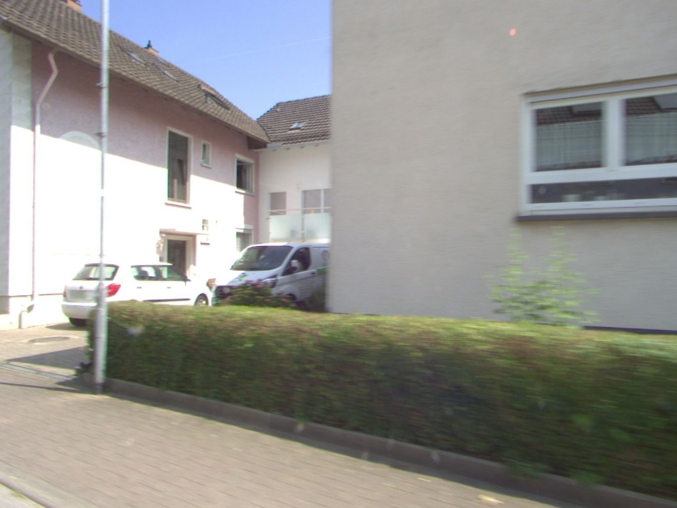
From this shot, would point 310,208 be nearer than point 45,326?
No

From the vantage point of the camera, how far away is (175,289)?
12.2 m

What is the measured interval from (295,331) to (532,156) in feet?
10.2

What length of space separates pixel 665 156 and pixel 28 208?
12347 mm

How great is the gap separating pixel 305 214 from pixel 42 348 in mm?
9071

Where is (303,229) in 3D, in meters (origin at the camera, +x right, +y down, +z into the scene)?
(-1.19, -0.79, 15.92)

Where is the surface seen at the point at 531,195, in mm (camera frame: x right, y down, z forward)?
(2097, -605, 4923)

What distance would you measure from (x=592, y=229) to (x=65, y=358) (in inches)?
303

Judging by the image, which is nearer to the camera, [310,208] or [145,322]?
[145,322]

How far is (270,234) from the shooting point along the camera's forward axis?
16.8m

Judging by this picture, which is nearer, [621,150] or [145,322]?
[621,150]

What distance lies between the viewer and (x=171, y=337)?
4924 mm

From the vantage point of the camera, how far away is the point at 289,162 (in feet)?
63.1

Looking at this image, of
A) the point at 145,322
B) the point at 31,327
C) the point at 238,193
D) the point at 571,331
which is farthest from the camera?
the point at 238,193

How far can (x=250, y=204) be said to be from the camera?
19225mm

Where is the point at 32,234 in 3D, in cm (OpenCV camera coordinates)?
(-708, -44, 1124)

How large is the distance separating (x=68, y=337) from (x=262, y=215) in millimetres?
10826

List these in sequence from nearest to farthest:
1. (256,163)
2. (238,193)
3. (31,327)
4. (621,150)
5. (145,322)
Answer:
1. (621,150)
2. (145,322)
3. (31,327)
4. (238,193)
5. (256,163)

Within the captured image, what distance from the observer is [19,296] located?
1099 centimetres

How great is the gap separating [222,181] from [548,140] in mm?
14301

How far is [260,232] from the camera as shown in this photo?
19791 millimetres

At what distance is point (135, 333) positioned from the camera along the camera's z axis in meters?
5.29

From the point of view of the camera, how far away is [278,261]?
1294 cm
